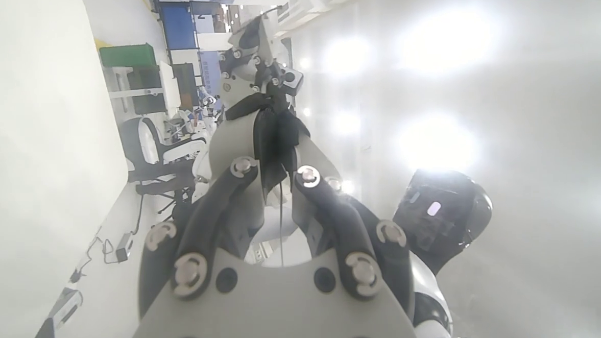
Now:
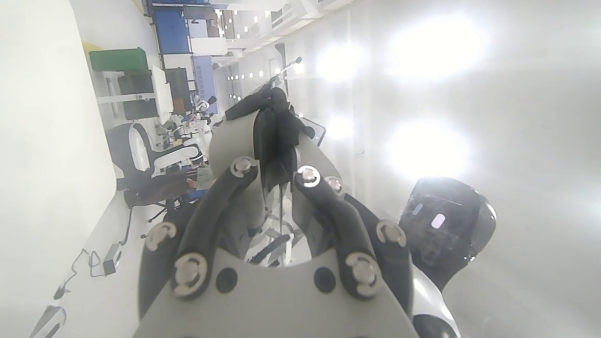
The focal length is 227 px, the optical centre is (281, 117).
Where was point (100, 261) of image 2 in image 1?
[113, 249]
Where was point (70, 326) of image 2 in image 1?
[86, 308]
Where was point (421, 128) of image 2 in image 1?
[428, 123]
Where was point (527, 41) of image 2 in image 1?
[540, 32]
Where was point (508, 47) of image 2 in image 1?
[520, 39]
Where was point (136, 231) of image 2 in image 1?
[146, 222]
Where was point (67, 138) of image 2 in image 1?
[83, 128]
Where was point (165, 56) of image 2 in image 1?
[172, 52]
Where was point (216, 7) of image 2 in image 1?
[222, 2]
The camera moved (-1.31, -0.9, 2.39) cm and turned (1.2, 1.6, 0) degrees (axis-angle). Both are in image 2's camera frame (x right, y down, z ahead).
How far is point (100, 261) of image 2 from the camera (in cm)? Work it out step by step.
Match in image 1: (113, 249)
Lens distortion: small
Without the rotation = (113, 249) rotated by (-1.2, -1.6, 0) degrees = (101, 258)
Parallax in y = 258 − 261 = -3 px, too small to triangulate
Depth by eye ≈ 195.1 cm
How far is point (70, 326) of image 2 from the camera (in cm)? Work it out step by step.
Match in image 1: (86, 308)
Lens distortion: small
Without the rotation = (86, 308) rotated by (-1.2, -1.6, 0) degrees = (71, 321)
Parallax in y = 321 − 326 = -5 px, too small to triangulate
Depth by eye ≈ 144.1 cm
